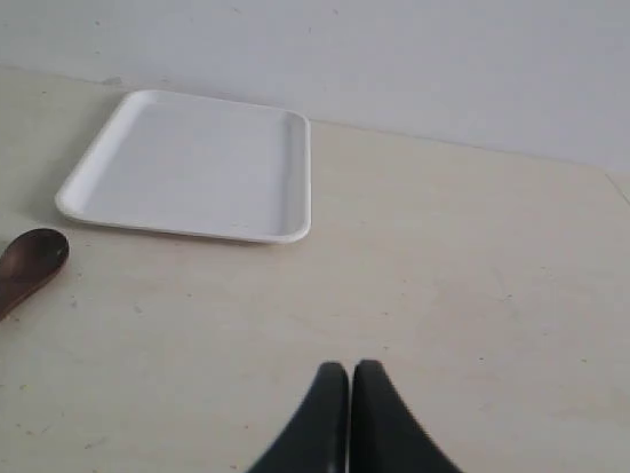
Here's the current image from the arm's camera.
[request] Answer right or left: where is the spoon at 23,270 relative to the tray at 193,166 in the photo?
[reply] left
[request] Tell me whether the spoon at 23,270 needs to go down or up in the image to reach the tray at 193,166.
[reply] up
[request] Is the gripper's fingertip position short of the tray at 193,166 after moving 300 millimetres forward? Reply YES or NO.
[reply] YES
